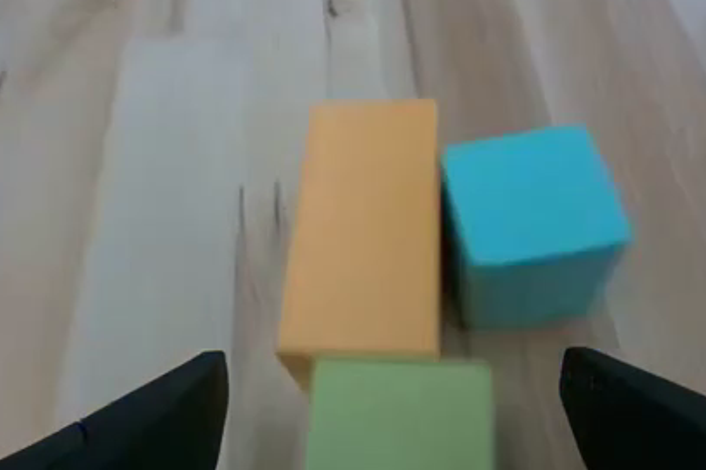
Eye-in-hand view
To grasp the light blue bar block at pixel (535, 205), what opening width is needed?
1. 11.6 centimetres
2. 22.4 centimetres
3. 3.1 centimetres
4. 6.0 centimetres
Answer:
3. 3.1 centimetres
The orange block at pixel (361, 290) — how wide is it in reality?
1. 1.7 centimetres
2. 2.8 centimetres
Answer:
2. 2.8 centimetres
How far does the orange block at pixel (361, 290) lie from the point of view of this shot?
1. 18.0 centimetres
2. 3.4 centimetres
3. 5.9 centimetres
4. 10.3 centimetres
Answer:
4. 10.3 centimetres
Compute the depth of the green block at pixel (399, 451) in camera coordinates.
1. 3.5 centimetres
2. 8.9 centimetres
3. 5.6 centimetres
Answer:
2. 8.9 centimetres
the depth at the light blue bar block at pixel (535, 205)?
1. 10.6 centimetres
2. 16.4 centimetres
Answer:
1. 10.6 centimetres
